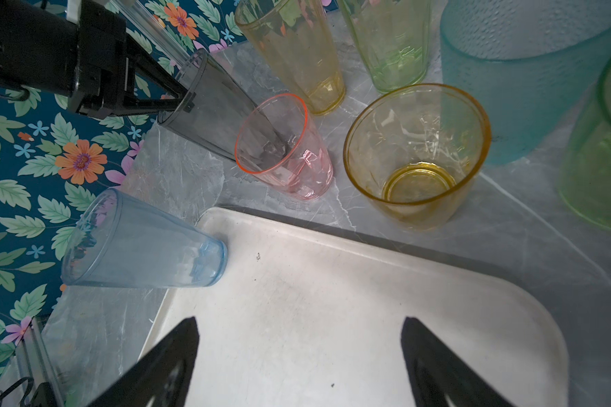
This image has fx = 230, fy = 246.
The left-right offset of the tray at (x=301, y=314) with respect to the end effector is 0.7 cm right.
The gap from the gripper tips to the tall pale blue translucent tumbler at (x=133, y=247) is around 18.1 cm.
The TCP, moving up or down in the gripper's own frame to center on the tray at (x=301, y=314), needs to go 11.2 cm down.
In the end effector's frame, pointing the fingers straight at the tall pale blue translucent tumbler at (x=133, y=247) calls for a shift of 14.3 cm left and 4.1 cm down.
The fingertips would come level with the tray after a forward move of 9.4 cm.
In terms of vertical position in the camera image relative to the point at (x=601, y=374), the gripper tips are further up.
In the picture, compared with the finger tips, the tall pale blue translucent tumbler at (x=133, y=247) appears higher.
